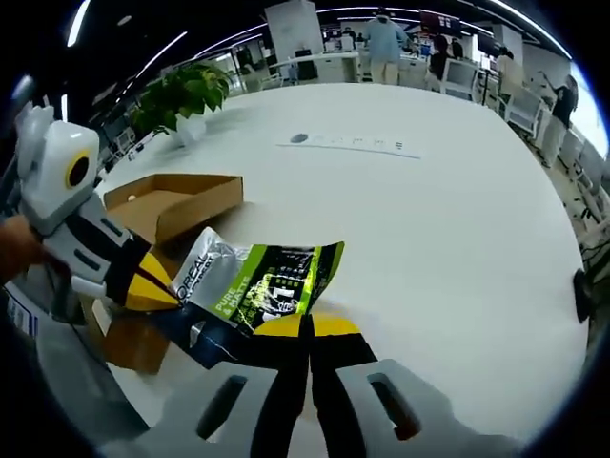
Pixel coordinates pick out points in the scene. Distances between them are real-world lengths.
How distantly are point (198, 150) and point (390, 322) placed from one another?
0.62 metres

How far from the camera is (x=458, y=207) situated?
226 mm

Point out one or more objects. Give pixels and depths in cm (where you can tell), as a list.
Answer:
- open brown cardboard shoe box (157, 215)
- white desk (457, 210): 22.4 cm

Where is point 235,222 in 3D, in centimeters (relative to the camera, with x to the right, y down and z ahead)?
(-10.4, -0.4, 28.5)

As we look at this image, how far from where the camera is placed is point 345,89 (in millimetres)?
641

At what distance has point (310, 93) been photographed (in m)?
0.66

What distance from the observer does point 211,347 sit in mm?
117

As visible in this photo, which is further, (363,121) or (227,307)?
(363,121)

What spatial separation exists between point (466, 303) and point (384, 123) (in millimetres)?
412

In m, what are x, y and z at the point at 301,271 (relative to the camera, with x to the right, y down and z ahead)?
(-0.003, 0.034, 0.147)

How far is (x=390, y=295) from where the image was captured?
18.1 centimetres

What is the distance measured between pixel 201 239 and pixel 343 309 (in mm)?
156

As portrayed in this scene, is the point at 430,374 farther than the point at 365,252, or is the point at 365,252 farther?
the point at 365,252

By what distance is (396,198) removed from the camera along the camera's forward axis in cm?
25.7

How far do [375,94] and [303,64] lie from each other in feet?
14.15

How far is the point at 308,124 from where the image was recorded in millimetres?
457

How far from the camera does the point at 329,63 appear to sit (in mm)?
2155

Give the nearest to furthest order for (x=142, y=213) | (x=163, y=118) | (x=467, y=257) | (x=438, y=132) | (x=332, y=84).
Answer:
(x=467, y=257), (x=142, y=213), (x=438, y=132), (x=163, y=118), (x=332, y=84)
